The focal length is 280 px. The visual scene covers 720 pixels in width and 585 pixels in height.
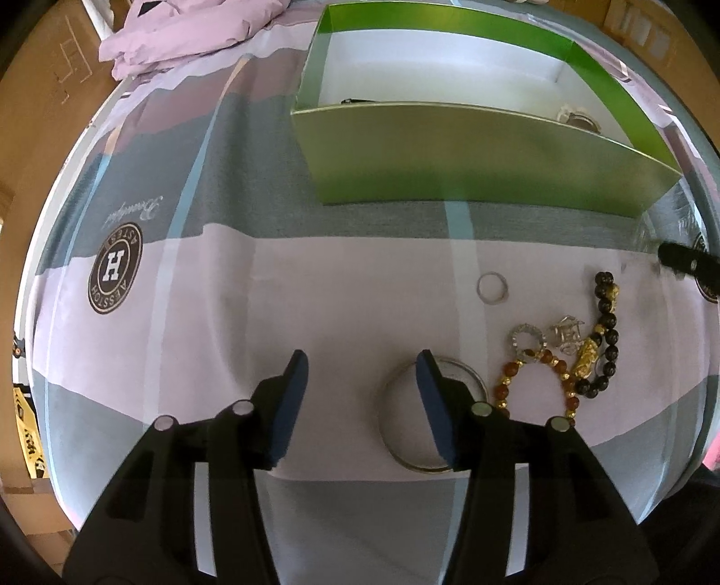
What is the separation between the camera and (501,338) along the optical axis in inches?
5.23

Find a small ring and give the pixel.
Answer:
(492, 288)

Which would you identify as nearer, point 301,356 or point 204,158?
point 301,356

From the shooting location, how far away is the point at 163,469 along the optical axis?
0.153 feet

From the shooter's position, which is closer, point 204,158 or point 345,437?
point 345,437

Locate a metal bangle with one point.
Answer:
(396, 443)

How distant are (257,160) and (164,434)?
0.186 m

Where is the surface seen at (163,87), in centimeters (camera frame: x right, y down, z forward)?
(-30.6, -31.0, 26.1)

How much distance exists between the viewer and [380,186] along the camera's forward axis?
148mm

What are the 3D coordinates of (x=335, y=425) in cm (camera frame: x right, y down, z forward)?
(-1.2, 6.9, 12.5)

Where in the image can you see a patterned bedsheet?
[314,288]

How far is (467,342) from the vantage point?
0.134 metres

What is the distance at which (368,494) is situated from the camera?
11.2 centimetres

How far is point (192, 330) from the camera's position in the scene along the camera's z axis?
145 mm

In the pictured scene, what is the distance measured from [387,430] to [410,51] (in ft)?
1.079

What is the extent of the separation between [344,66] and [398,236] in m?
0.209

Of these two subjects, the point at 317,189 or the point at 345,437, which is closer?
the point at 345,437

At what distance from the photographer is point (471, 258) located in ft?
0.485

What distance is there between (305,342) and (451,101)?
0.730 feet

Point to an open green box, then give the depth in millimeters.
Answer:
(473, 152), 117 millimeters

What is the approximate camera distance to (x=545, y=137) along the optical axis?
0.321 feet
